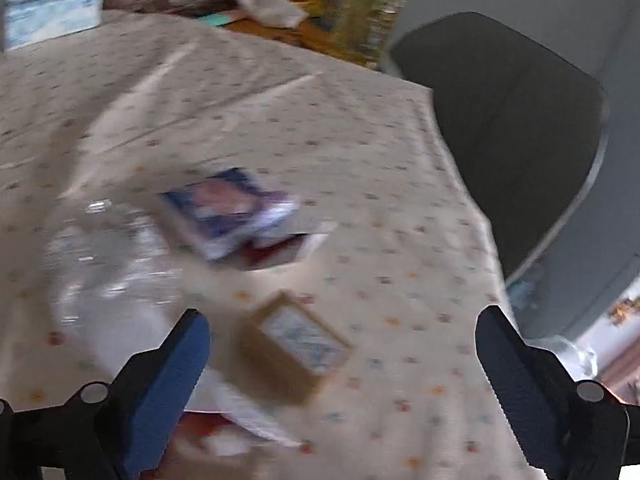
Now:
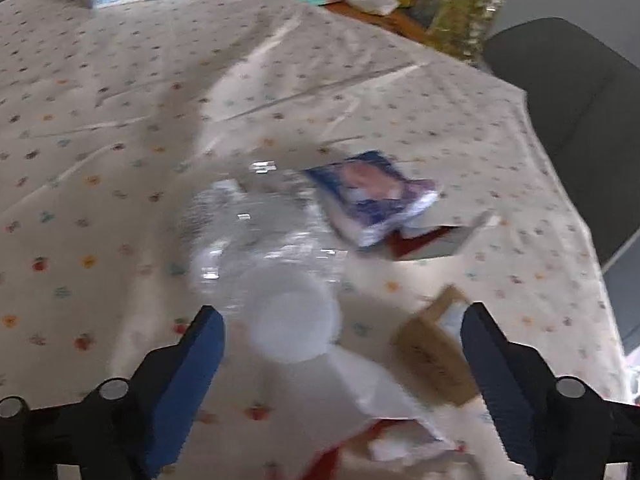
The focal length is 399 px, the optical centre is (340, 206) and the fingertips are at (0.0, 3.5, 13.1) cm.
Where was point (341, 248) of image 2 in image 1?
[177, 266]
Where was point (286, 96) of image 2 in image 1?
[167, 121]
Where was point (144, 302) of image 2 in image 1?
[23, 319]
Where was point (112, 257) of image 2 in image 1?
[2, 283]
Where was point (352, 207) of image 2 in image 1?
[198, 224]
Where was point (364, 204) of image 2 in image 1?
[210, 220]
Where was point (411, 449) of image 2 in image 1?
[250, 447]
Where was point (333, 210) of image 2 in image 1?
[181, 229]
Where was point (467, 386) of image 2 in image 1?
[305, 387]
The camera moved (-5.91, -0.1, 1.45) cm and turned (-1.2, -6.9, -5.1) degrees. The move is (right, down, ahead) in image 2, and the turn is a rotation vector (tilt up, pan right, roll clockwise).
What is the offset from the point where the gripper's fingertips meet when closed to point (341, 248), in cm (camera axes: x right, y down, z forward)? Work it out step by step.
Match in image 1: (177, 266)
Lens distortion: too large to triangulate
Depth ≈ 20.9 cm
Right of the camera = (x − centre x) × depth / focal length = (341 − 340) × 20.9 / 399 = 0.1 cm
Down from the camera = (y − centre y) × depth / focal length = (248 − 206) × 20.9 / 399 = 2.2 cm
From the fingertips = (right, down, depth) − fingertips = (0.1, 2.2, 20.9) − (0.0, 3.5, 13.1) = (0.1, -1.3, 7.8) cm
If I closed now, would that point be between the fingertips? no
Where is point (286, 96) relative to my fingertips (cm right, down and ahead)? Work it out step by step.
Match in image 1: (167, 121)
Lens distortion: too large to triangulate
Depth ≈ 31.0 cm
Right of the camera ≈ -4.3 cm
Down from the camera ≈ -8.9 cm
From the fingertips = (right, down, depth) − fingertips = (-4.3, -8.9, 31.0) − (0.0, 3.5, 13.1) = (-4.3, -12.4, 17.9) cm
If I closed now, would that point be between the fingertips? no
